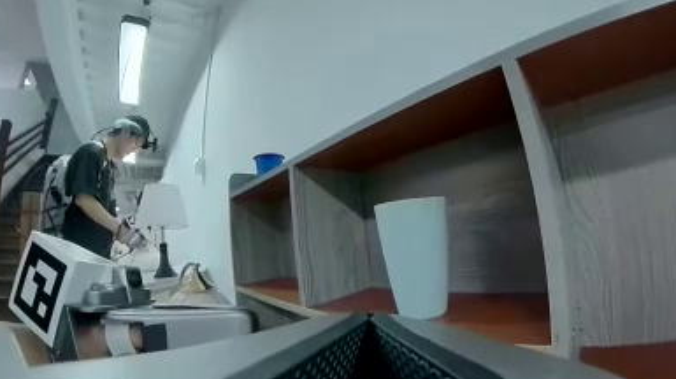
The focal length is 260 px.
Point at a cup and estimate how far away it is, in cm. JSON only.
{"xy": [415, 223], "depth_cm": 25.5}
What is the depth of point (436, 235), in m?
0.258
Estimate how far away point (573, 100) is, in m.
0.235
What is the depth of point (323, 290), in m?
0.367
